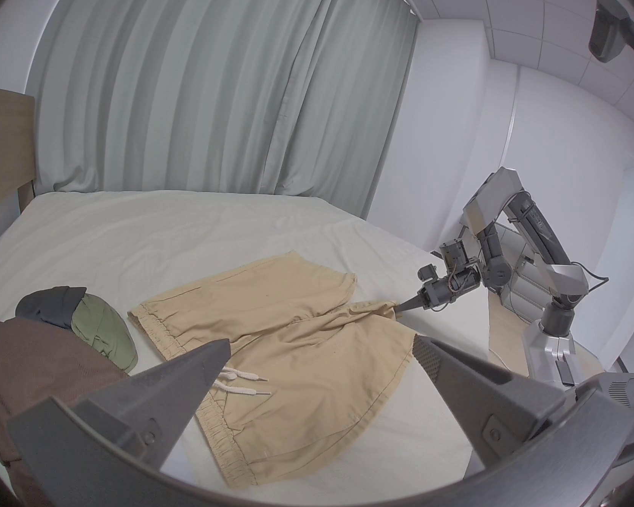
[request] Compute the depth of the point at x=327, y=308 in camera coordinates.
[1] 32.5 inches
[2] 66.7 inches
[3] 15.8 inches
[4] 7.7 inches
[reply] 3
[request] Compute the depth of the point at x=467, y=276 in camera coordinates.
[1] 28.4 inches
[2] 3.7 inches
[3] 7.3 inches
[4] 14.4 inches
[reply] 4
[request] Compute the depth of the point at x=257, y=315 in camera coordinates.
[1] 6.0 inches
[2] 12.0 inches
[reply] 2
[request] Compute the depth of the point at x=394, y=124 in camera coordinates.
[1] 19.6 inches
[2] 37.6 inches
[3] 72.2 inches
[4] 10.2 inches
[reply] 3
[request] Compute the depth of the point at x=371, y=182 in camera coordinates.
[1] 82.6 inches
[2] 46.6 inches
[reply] 1
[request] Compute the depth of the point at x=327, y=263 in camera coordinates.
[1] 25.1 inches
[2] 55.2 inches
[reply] 1
